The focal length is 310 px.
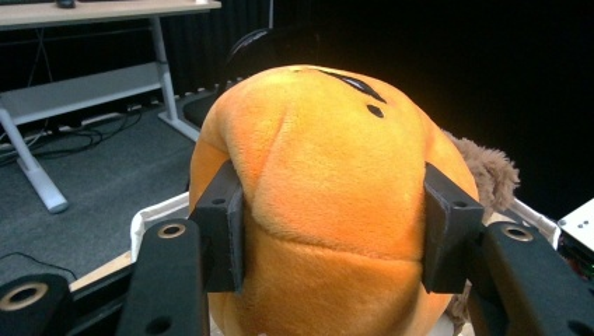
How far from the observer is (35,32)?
139.3cm

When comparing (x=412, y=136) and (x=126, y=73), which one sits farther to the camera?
(x=126, y=73)

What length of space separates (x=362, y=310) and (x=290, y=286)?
1.9cm

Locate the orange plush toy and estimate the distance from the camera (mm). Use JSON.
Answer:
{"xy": [329, 189], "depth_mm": 76}

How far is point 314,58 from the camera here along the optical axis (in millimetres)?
1155

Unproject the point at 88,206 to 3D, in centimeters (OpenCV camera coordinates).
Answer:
(-90.9, 16.5, 131.9)

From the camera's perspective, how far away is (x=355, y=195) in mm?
76

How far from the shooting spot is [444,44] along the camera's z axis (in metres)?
1.015

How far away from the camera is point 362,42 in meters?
1.205

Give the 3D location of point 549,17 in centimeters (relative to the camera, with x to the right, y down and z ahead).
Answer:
(66.8, -40.1, 80.0)

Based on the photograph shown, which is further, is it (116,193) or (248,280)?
(116,193)

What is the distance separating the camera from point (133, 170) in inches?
60.49

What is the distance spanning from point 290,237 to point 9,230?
1.606m

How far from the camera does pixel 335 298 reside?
0.074 m

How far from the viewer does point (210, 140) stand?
0.338ft

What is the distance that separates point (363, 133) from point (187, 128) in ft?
6.301

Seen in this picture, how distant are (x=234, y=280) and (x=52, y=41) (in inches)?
75.08

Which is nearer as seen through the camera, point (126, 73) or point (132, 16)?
point (132, 16)
